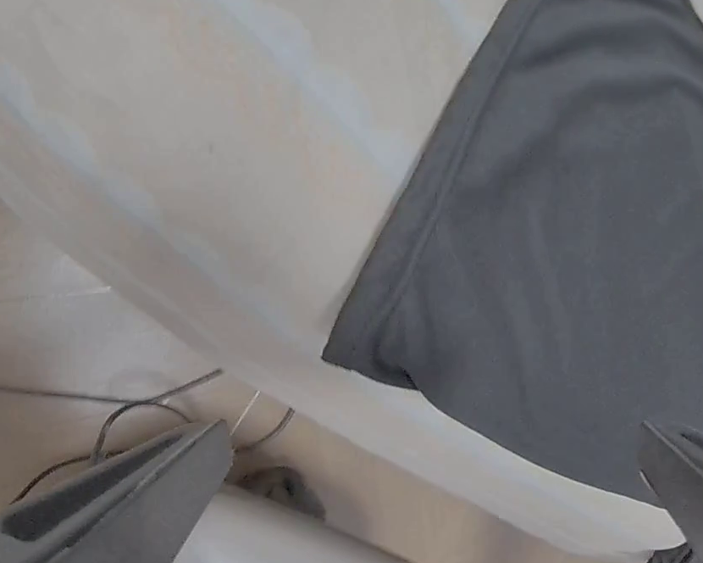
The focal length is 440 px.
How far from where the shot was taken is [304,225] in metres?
0.144

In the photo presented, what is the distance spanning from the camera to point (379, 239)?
15.1 cm

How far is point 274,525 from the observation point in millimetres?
374

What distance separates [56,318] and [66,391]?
0.083 m

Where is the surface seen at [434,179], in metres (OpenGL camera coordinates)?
(0.030, 0.037, -0.157)

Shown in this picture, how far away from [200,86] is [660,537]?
440 mm

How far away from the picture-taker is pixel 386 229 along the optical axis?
15.1 centimetres

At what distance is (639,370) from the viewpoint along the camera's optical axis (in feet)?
0.747

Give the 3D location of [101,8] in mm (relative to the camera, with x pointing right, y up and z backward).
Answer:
(-78, 77, -108)

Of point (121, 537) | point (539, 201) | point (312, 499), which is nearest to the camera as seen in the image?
point (121, 537)

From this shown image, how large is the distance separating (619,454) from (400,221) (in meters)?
0.206

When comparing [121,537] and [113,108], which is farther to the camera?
[113,108]

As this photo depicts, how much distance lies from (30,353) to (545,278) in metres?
0.535

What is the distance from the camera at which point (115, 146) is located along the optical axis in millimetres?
123

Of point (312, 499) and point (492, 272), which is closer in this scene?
point (492, 272)

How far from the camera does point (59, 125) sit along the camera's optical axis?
0.395 ft

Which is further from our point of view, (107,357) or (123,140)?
(107,357)

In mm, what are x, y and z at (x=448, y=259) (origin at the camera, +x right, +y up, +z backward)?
(36, 8, -161)

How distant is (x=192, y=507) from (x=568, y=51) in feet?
0.800

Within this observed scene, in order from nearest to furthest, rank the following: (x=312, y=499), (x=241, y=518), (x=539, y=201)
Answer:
1. (x=539, y=201)
2. (x=241, y=518)
3. (x=312, y=499)

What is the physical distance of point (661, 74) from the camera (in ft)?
0.785

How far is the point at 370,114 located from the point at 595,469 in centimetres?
22.2

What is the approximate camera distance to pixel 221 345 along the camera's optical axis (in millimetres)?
216
